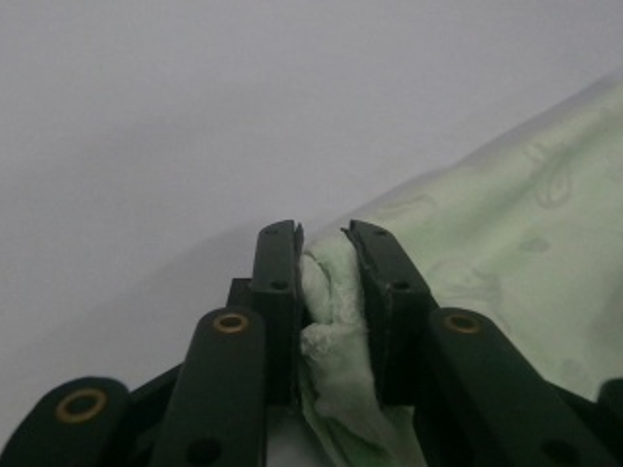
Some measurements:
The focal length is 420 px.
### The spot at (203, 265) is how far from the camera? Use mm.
That's 109 mm.

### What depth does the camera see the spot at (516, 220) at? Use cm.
The camera is 11.5 cm from the spot at (516, 220).

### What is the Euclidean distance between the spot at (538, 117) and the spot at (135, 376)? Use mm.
My estimate is 172 mm.

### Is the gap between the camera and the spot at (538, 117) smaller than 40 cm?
yes

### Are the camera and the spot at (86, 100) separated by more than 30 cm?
no

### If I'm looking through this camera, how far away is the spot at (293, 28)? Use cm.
Looks like 16.7 cm.

